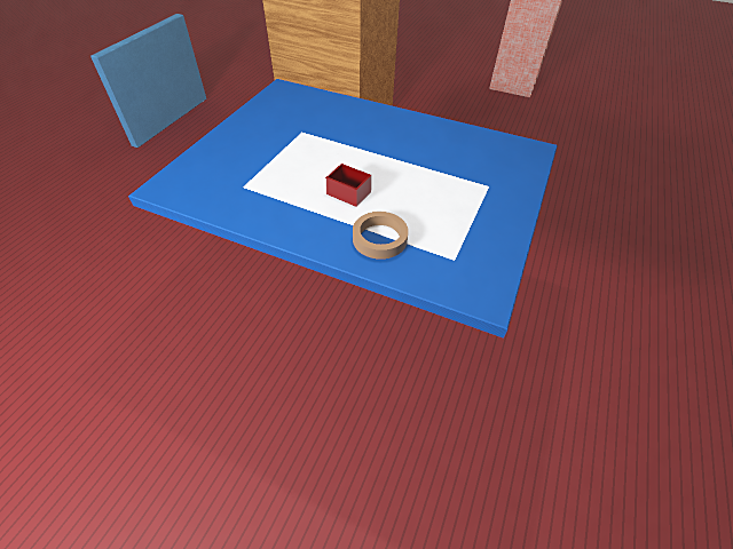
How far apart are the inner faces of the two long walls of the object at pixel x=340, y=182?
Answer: 5 centimeters
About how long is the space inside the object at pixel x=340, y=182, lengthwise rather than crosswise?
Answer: 7 centimeters
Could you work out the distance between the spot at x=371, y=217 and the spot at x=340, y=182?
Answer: 10 centimeters
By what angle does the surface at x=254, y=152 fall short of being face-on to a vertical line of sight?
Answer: 0°
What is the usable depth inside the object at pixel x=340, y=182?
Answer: 4 centimeters
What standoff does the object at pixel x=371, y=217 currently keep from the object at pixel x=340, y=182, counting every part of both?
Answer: 5 centimeters
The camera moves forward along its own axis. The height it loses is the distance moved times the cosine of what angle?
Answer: 40°
